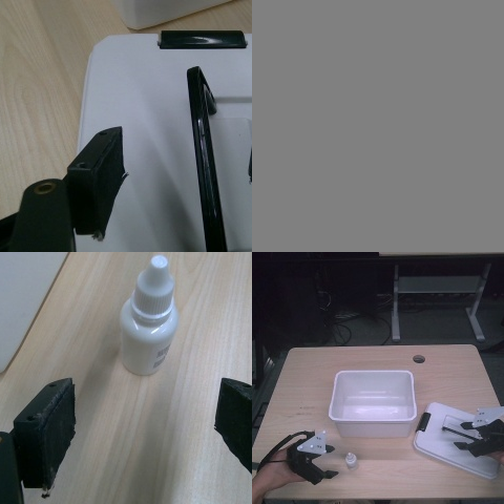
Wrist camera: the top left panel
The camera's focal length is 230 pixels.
**How far is the black latch at [202, 38] from where the picture was taken, in mm? Just the number.**
169

**When you look at this photo, can you tell me which of the two, the surface at [38, 61] or the white lid at [142, 94], is positioned farther away from the camera that took it?**
surface at [38, 61]

**Please compute the straight-line distance between the black latch at [202, 38] and the surface at [23, 56]. Measure in mm. Just the number.**
156

**How far does the camera sit from the surface at [191, 174], in mm? Just the number.**
136

**What's the distance to the surface at [135, 130] from the camera position, in mm? Just the number.**
150

**Estimate how far from the lens the surface at [129, 52] is. Measure in mm. Just the number.**
176

**Compare the depth of the surface at [247, 220] and the surface at [23, 56]; which is closer to the camera?**
surface at [247, 220]

